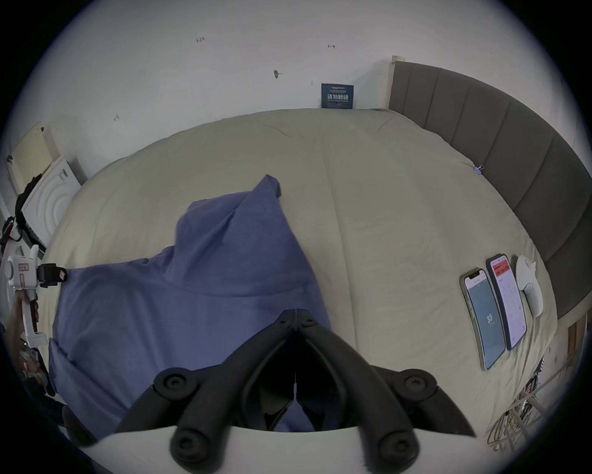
Is point column 412, row 180 at less than 50 cm from the camera? Write 1 for yes and 0 for no.
1
distance from point column 175, row 278 to point column 371, row 260? Reply in plain English.
The real-world distance between point column 175, row 278 and point column 371, row 260 is approximately 22.9 cm.
need distance point column 412, row 180 to point column 338, row 199
Reply in plain English.
Measured in 3D, the distance from point column 412, row 180 to point column 338, row 199 is 17.2 cm.
